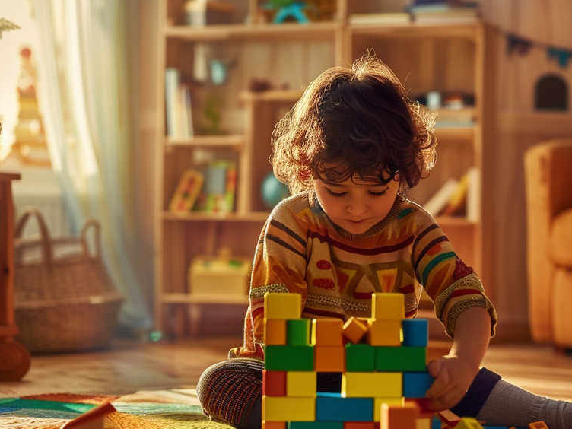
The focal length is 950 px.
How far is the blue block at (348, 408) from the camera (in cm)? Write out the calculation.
Edge pixels: (315, 407), (373, 407)
Real size ≈ 6.6 cm
Size in pixels = 373 - 315 = 58 px
Depth = focal length × real size / size in pixels = 950 × 6.6 / 58 = 108.1 cm
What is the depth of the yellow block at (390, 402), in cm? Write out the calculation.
Edge pixels: (373, 405), (403, 405)
Real size ≈ 3.4 cm
Size in pixels = 403 - 373 = 30 px
Depth = focal length × real size / size in pixels = 950 × 3.4 / 30 = 107.7 cm
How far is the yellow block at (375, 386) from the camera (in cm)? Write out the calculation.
Edge pixels: (341, 384), (402, 384)
Real size ≈ 7.0 cm
Size in pixels = 402 - 341 = 61 px
Depth = focal length × real size / size in pixels = 950 × 7.0 / 61 = 109.0 cm
